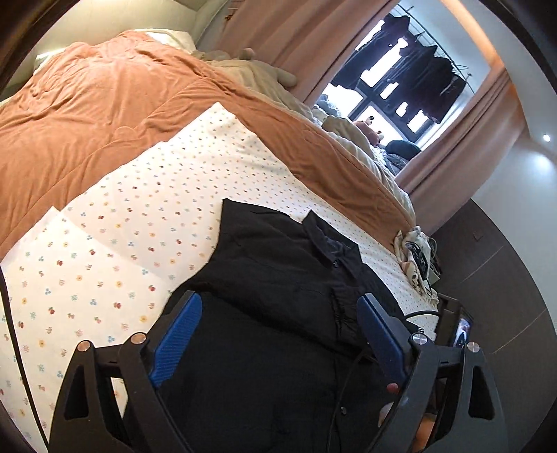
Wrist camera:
Is the distance from the camera to the point at (x=196, y=264) smaller than the distance from the camera to the point at (x=320, y=205)? True or false? True.
How much farther from the camera is the point at (x=330, y=182) than the point at (x=133, y=214)? 45.2 centimeters.
Is the distance from the camera to the point at (x=255, y=259) smaller than the distance from the camera to the point at (x=256, y=328)? True or false? False.
depth from camera for the point at (x=272, y=324) 24.4 centimeters.
Not the pixel distance, the real one: how far is the point at (x=320, y=205) from the point at (x=255, y=259)? 37.3 centimeters.
